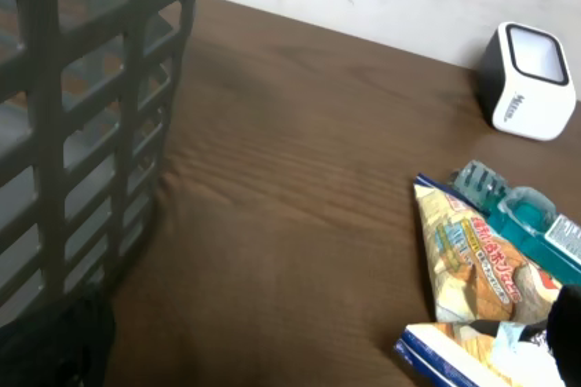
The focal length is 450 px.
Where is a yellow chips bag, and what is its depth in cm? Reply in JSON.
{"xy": [477, 269], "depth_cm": 27.4}
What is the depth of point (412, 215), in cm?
35.7
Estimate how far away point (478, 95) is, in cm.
55.5
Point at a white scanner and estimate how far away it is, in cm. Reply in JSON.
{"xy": [532, 79], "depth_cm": 47.3}
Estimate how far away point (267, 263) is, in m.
0.285
